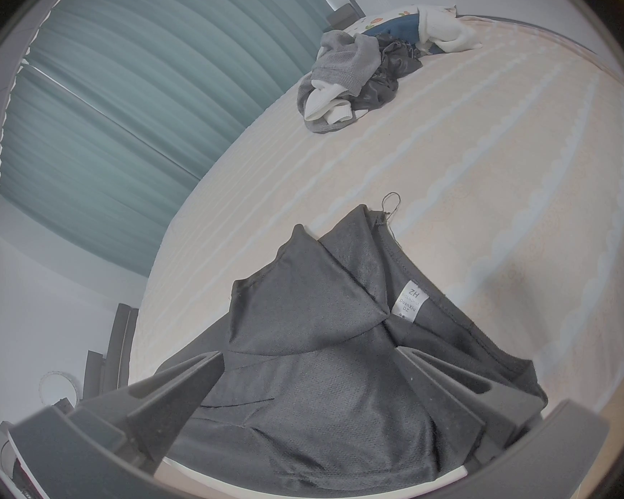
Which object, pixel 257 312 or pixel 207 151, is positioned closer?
pixel 257 312

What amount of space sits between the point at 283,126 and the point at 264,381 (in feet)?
2.06

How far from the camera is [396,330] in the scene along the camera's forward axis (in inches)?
4.55

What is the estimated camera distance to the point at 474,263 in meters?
0.11

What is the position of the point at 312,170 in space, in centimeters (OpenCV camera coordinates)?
(0.2, -12.6, 28.9)

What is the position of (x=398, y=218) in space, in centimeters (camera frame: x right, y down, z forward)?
(8.1, -2.9, 16.5)

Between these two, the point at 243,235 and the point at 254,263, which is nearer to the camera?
the point at 254,263

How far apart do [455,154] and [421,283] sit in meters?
0.14

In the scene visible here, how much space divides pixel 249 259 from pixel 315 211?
0.13 m

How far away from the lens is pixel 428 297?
0.386 ft

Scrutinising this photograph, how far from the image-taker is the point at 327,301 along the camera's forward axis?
0.539 ft

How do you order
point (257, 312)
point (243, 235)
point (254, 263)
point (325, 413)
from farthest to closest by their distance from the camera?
point (243, 235) > point (254, 263) > point (257, 312) > point (325, 413)

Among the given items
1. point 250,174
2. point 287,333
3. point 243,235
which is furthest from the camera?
point 250,174

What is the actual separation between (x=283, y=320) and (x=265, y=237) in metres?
0.14

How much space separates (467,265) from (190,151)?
5.578 feet

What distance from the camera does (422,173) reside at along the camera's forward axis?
0.17 metres

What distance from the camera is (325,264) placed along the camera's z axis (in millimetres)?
184

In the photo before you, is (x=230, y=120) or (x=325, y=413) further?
(x=230, y=120)

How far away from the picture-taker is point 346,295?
0.15m

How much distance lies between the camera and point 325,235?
0.658ft

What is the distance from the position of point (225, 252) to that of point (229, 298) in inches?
4.50

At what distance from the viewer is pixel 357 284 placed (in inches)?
5.95

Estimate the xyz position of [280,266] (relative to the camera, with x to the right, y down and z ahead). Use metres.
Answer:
(-0.038, 0.021, 0.223)
